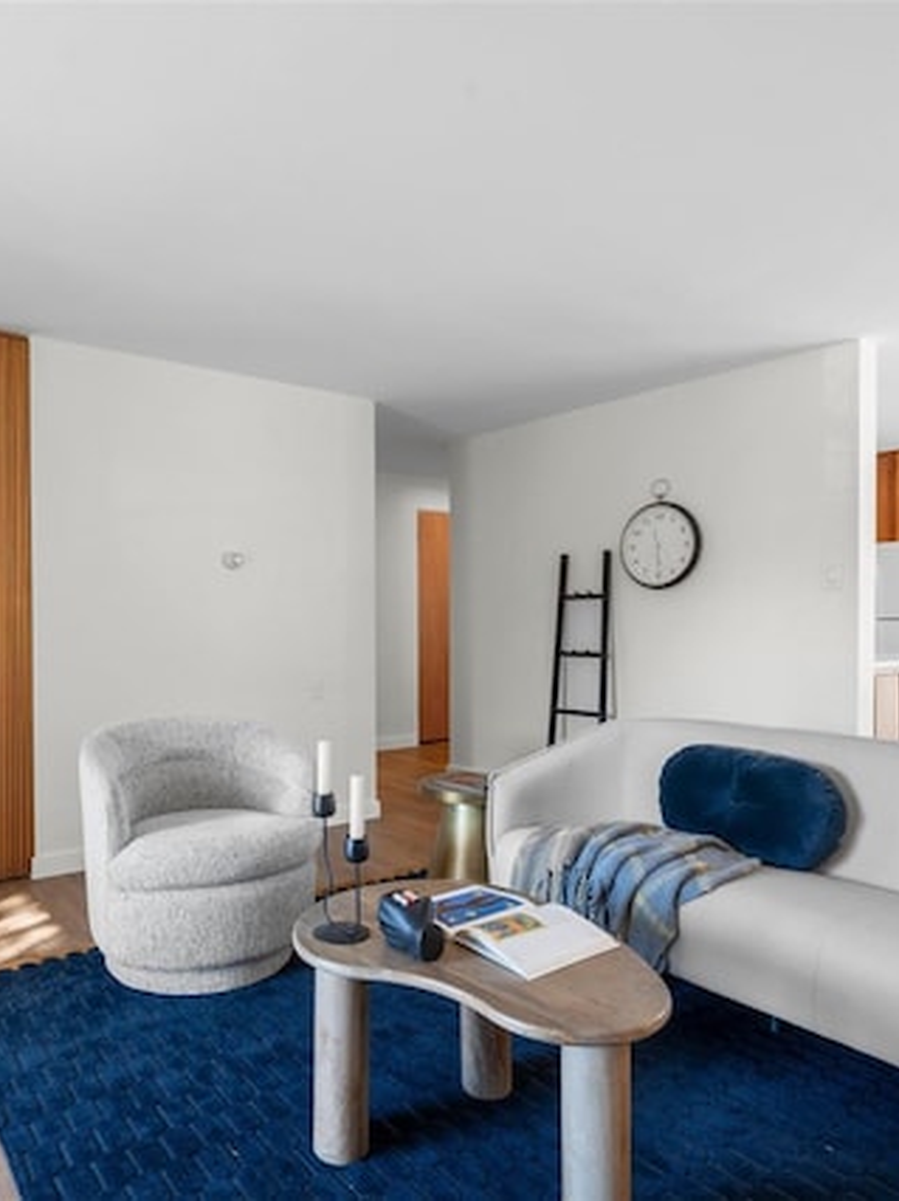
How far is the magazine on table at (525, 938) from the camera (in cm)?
178.9
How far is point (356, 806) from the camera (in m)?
1.797
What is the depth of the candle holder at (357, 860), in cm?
181.5
